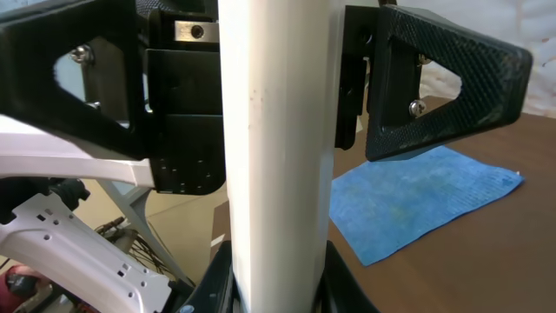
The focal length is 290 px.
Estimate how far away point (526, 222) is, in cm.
41.1
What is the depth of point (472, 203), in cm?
47.8
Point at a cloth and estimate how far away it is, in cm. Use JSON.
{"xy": [396, 198], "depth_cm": 57.4}
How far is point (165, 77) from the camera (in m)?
0.131
